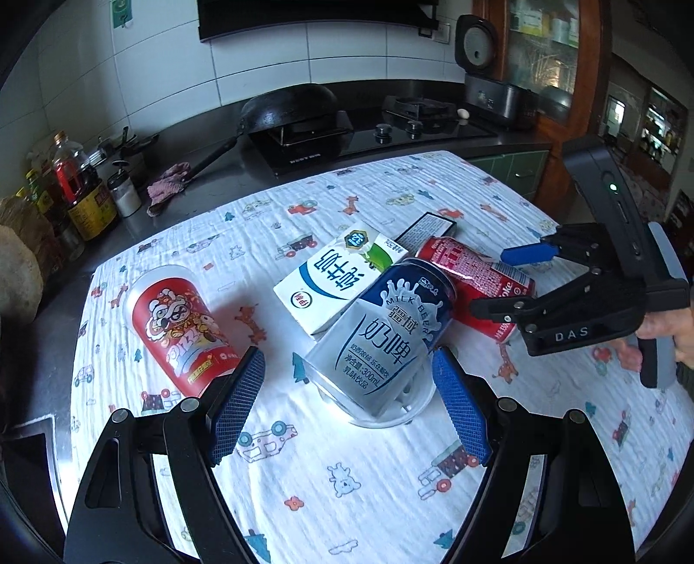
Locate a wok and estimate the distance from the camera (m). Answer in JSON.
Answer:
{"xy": [291, 109], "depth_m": 0.562}

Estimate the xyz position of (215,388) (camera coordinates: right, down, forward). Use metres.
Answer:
(-0.049, 0.040, 0.083)

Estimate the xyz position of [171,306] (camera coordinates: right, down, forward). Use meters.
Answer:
(-0.145, 0.021, 0.182)

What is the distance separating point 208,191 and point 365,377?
0.512 meters

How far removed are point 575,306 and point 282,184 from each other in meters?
0.483

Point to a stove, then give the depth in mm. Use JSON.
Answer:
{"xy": [417, 117], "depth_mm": 720}

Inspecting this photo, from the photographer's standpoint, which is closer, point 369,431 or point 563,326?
point 563,326

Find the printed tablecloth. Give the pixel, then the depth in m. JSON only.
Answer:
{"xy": [347, 499], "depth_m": 0.146}

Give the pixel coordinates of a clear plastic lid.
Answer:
[382,412]

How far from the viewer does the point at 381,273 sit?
0.703 feet

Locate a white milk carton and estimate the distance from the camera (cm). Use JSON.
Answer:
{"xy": [338, 278], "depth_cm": 22.3}

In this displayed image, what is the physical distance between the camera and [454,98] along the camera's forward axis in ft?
3.345

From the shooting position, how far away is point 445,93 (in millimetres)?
985

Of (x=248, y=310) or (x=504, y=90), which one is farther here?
(x=504, y=90)

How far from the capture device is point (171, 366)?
16.2 cm

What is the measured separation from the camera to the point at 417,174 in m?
0.449

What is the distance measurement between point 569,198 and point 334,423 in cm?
139.6

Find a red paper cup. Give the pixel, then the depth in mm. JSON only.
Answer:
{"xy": [178, 326], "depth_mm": 175}

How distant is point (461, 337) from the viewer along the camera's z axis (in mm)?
232

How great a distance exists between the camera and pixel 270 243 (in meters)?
0.334

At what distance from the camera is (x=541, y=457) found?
14.3cm

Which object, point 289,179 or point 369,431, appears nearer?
point 369,431

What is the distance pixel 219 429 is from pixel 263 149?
2.246ft
